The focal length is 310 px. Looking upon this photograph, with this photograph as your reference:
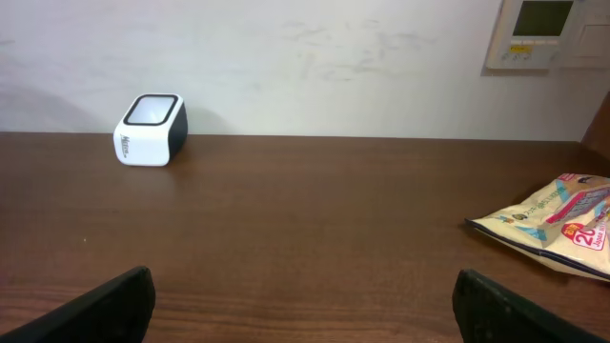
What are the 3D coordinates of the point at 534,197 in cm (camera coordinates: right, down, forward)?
(30.1, 3.6, 39.8)

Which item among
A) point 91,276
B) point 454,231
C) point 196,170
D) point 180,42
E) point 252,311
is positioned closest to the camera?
point 252,311

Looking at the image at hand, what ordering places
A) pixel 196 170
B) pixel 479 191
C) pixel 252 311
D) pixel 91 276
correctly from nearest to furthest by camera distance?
1. pixel 252 311
2. pixel 91 276
3. pixel 479 191
4. pixel 196 170

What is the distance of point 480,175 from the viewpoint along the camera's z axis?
49.7 cm

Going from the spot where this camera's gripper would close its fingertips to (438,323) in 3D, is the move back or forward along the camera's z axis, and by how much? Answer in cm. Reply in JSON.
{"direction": "forward", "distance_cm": 17.5}

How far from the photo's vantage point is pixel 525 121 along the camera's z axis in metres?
0.608

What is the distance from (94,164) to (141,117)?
0.373 feet

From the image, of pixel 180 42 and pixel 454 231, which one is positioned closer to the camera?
pixel 454 231

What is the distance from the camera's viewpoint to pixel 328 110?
61.1cm

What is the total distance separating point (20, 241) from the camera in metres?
0.355

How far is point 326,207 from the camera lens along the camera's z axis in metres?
0.419

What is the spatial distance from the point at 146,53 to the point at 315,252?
486mm

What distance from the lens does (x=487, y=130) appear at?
0.619 meters

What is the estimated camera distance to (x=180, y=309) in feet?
0.920

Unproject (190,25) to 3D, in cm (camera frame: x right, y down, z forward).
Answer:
(-20.0, -25.8, 54.7)

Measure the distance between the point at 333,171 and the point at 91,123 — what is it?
510 millimetres

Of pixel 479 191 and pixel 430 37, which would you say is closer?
pixel 479 191

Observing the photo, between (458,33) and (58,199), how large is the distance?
2.247 ft

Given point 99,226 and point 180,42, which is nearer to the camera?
point 99,226

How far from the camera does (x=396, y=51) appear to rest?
0.554 m

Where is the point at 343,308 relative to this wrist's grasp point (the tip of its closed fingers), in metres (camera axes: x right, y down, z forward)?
(0.038, 0.092, 0.188)

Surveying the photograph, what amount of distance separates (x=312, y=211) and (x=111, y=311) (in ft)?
1.121

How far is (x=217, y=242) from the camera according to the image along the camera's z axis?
0.357m

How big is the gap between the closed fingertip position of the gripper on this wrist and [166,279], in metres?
0.266

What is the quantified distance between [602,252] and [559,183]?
0.464 ft

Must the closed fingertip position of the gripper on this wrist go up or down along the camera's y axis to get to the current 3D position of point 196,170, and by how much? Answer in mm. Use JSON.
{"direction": "up", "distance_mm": 35}

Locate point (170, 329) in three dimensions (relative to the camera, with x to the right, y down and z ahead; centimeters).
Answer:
(-11.4, 13.7, 26.4)
